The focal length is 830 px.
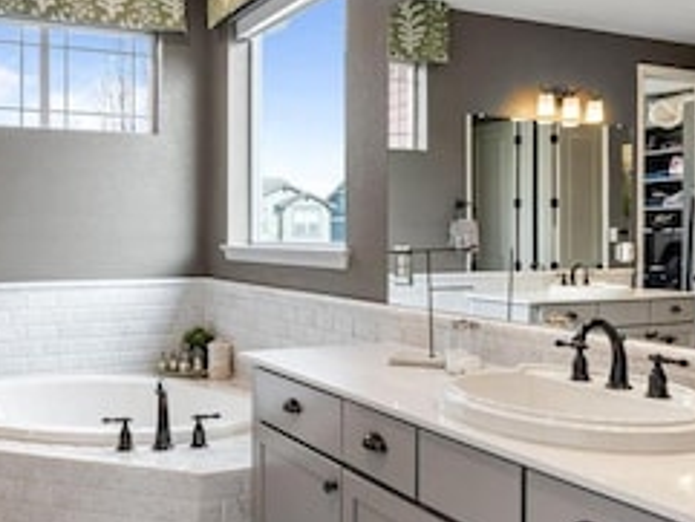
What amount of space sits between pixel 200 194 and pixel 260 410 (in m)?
2.16

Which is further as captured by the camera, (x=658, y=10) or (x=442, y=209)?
(x=442, y=209)

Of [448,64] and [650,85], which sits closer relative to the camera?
[650,85]

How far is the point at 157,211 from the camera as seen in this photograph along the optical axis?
168 inches

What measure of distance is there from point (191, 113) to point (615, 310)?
2.83 metres

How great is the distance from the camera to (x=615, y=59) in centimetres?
209

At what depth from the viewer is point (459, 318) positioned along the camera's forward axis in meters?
2.53

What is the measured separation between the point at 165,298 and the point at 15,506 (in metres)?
1.70

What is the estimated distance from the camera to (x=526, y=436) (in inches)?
61.2

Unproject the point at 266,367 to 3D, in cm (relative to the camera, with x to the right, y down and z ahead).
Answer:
(-24, 31, 237)

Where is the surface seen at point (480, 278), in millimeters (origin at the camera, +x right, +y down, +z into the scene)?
(378, 51, 2496)

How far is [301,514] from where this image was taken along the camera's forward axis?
220cm

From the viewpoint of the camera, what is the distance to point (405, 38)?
2.75 metres

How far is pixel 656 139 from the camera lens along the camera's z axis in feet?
6.55

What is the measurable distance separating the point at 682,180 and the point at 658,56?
0.29 metres

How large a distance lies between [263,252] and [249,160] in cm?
61

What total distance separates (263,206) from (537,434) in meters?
2.74

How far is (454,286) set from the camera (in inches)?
102

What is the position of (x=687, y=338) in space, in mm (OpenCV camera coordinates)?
(739, 172, 1919)

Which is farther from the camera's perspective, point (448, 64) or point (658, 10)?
point (448, 64)

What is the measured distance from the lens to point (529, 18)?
7.55ft
